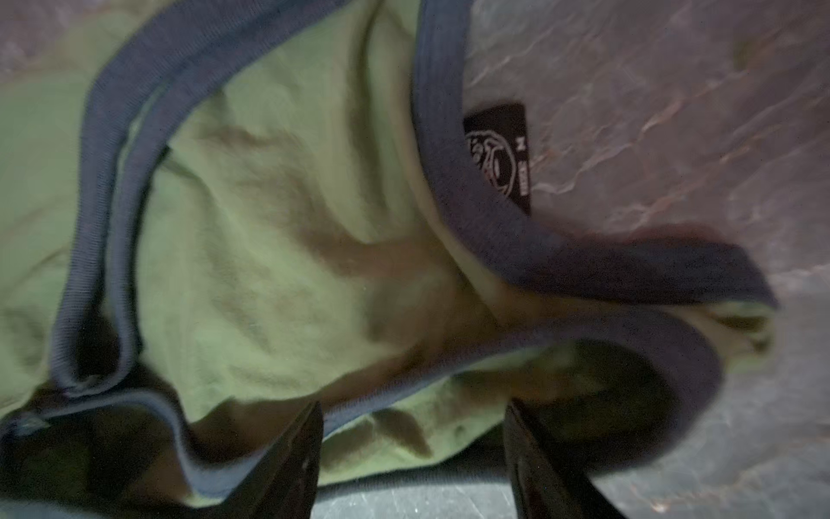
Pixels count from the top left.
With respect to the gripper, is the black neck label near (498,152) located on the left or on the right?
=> Easy: right.
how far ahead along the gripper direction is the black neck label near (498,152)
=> 1.8 inches ahead.
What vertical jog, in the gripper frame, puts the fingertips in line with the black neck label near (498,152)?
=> Move 2.8 inches up.
